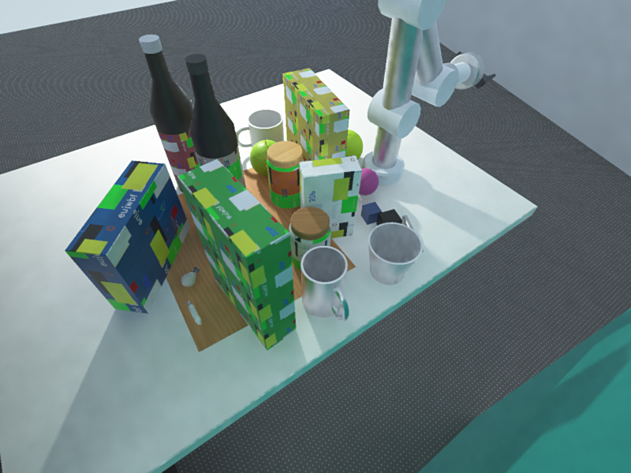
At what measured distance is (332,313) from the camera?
1.918 ft

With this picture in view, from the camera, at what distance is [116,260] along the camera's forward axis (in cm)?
48.7

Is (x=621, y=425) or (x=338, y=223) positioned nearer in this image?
(x=621, y=425)

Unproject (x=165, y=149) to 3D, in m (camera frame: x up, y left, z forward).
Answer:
(0.168, 0.290, 0.691)

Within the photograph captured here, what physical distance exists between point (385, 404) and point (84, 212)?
47.90 inches

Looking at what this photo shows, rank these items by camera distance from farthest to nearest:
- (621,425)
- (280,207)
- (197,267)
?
(280,207), (197,267), (621,425)

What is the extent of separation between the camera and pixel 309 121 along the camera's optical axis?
24.45 inches

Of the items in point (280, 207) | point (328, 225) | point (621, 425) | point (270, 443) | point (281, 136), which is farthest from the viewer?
point (270, 443)

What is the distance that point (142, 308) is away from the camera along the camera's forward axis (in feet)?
1.888

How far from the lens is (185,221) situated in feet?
2.250

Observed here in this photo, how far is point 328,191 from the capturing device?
59.6 centimetres

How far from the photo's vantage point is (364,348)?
5.034 feet

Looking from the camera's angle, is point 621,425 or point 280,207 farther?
point 280,207

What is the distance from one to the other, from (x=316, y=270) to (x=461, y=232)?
318 mm

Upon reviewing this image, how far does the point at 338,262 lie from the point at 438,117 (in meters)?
2.487

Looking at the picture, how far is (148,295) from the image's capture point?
58.1 centimetres

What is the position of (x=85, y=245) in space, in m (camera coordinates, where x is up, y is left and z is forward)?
(-0.012, 0.305, 0.475)

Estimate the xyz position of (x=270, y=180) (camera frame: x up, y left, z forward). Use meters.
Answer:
(0.110, 0.087, 0.698)

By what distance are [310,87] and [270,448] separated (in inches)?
48.36

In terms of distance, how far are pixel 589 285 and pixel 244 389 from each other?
6.237ft

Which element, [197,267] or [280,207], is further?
[280,207]

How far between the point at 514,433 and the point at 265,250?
0.472 meters

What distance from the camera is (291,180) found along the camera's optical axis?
0.681m
